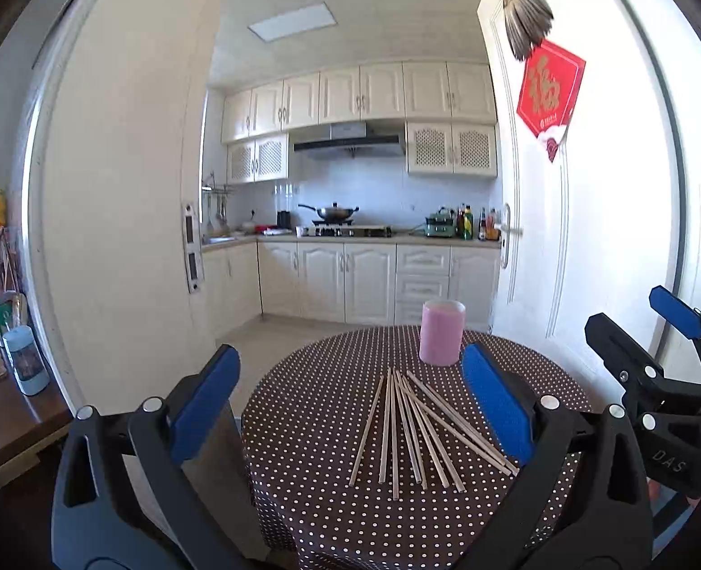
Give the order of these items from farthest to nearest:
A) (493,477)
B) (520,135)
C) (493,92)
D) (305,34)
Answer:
(493,92) → (305,34) → (520,135) → (493,477)

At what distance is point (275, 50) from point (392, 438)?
2414 millimetres

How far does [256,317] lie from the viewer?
2372 millimetres

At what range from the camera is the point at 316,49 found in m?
1.577

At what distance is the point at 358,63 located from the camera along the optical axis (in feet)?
5.894

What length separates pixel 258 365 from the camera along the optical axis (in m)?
1.668

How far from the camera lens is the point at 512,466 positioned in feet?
0.755

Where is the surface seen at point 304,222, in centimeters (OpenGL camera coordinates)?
(-44.6, 60.7, -264.1)

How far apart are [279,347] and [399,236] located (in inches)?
48.66

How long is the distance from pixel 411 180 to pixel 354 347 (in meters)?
2.053

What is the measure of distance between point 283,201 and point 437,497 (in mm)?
2758

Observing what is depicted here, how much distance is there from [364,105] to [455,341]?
2.100 meters

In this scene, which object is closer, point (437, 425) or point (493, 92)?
point (437, 425)

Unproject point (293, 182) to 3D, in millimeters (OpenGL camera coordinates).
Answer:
(-554, 985, -2550)

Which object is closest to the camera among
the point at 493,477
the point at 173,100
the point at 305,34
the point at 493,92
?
the point at 493,477

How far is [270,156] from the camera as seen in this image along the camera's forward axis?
7.706 feet

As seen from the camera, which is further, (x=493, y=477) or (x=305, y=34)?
(x=305, y=34)

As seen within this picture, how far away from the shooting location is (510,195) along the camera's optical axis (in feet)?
2.825

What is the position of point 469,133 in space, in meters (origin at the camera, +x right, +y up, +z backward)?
(0.950, 1.183, -1.834)

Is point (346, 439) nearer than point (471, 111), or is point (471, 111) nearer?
point (346, 439)

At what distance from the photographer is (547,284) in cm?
64.3

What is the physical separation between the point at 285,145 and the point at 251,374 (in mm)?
1943

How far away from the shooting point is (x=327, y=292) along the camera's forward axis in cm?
223.2
